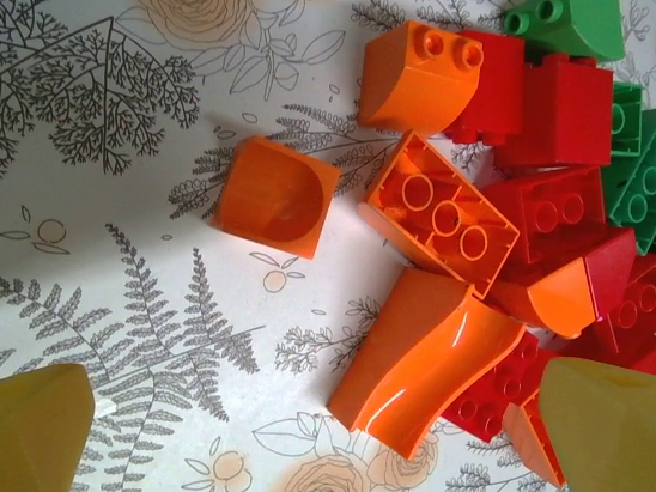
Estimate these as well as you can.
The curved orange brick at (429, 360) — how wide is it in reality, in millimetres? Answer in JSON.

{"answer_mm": 39}

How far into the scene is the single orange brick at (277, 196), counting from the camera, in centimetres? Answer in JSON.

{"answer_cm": 15.6}

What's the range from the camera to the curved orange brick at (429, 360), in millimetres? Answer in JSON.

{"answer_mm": 164}

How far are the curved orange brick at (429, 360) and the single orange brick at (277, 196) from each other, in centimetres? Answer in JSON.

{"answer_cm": 7.9}

